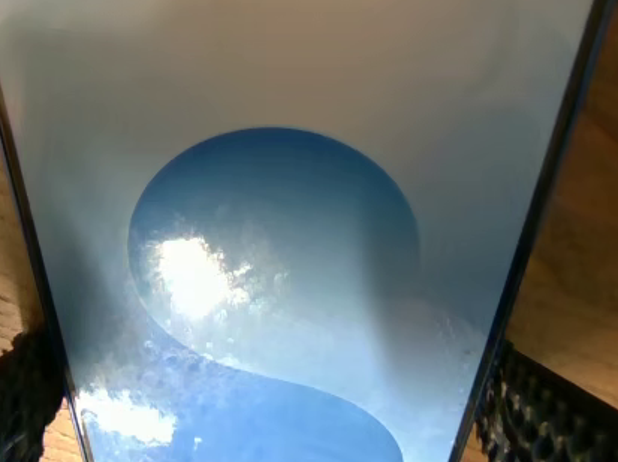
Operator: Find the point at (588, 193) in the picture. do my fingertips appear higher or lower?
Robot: Lower
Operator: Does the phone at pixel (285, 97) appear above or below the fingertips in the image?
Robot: Above
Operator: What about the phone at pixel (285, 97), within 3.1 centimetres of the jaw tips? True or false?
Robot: False
